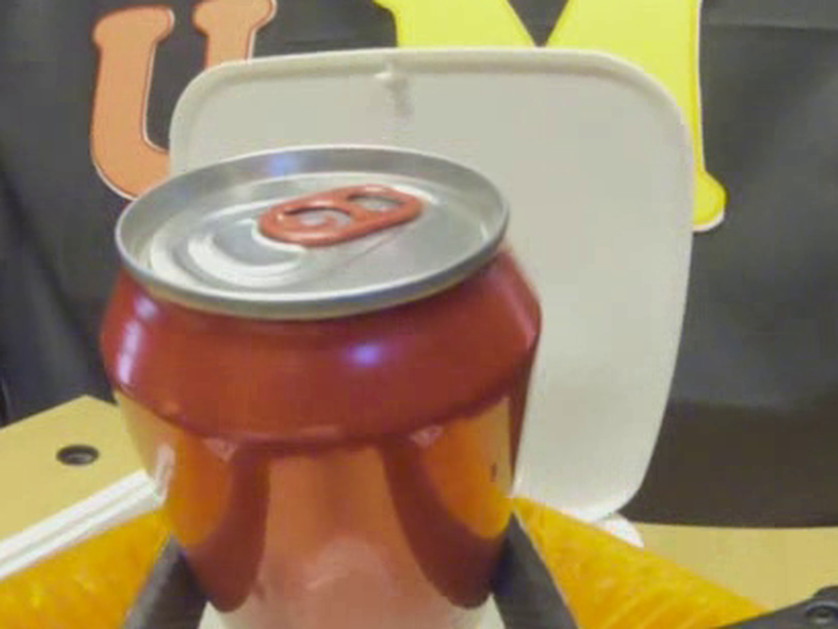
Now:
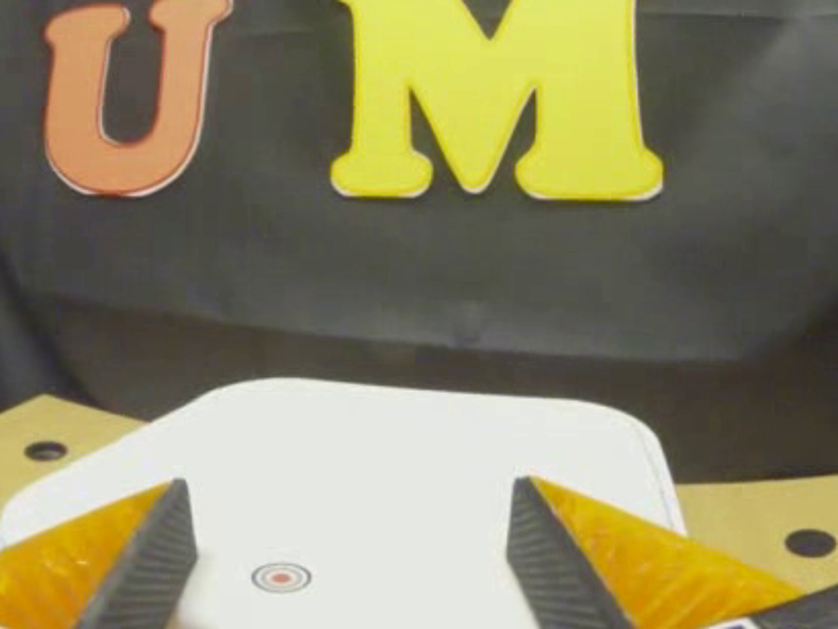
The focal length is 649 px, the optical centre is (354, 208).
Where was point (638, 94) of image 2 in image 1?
[701, 114]
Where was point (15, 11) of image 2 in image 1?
[64, 12]
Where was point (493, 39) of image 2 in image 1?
[545, 50]
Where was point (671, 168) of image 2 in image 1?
[734, 197]
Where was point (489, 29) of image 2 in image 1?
[540, 39]
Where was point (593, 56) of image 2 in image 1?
[654, 70]
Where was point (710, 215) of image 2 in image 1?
[774, 250]
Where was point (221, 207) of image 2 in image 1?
hidden
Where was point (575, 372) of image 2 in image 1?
hidden
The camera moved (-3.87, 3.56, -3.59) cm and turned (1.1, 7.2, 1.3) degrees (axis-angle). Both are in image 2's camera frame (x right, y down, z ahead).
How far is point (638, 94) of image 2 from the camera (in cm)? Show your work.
In image 1: (701, 114)
Lens distortion: too large to triangulate
Depth ~ 57.0 cm
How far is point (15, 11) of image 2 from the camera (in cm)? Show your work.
In image 1: (64, 12)
Lens distortion: too large to triangulate
Depth ~ 88.5 cm
